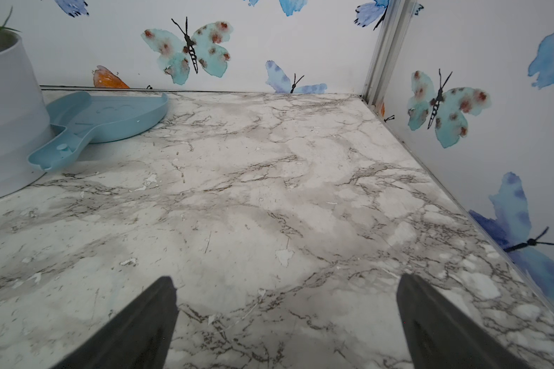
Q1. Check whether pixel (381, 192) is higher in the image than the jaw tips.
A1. Yes.

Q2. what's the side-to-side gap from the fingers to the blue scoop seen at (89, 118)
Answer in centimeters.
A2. 27.1 centimeters left.

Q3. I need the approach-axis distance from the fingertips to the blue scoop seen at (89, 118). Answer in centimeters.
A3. Approx. 25.1 centimeters.

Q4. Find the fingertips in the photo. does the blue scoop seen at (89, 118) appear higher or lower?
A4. Higher.

